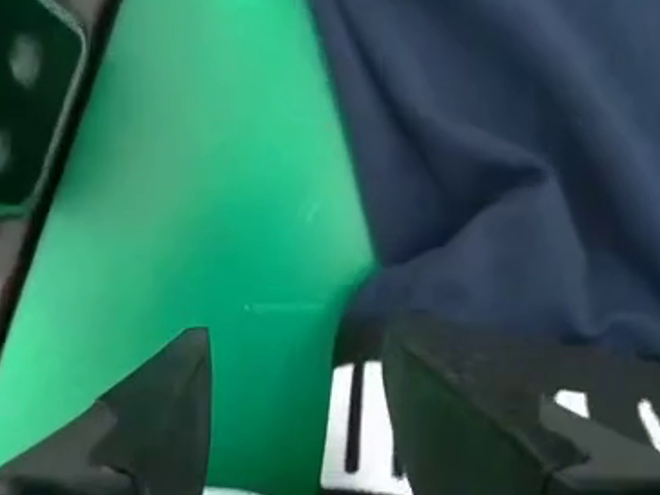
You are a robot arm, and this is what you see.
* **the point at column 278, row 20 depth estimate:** 140 mm
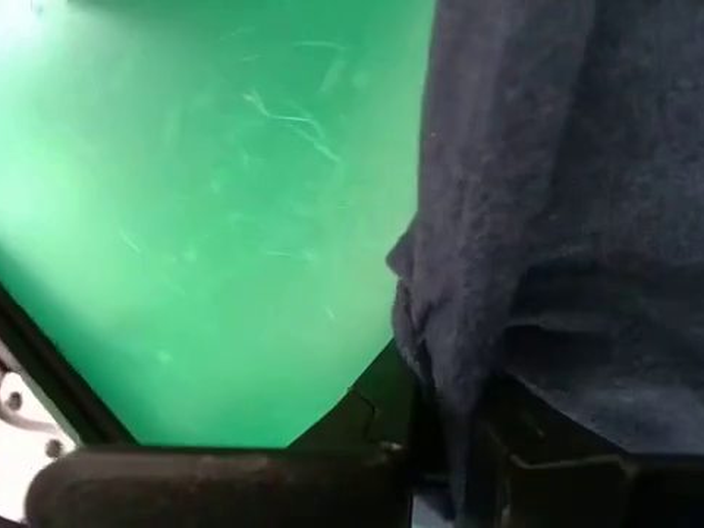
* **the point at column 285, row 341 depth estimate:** 171 mm
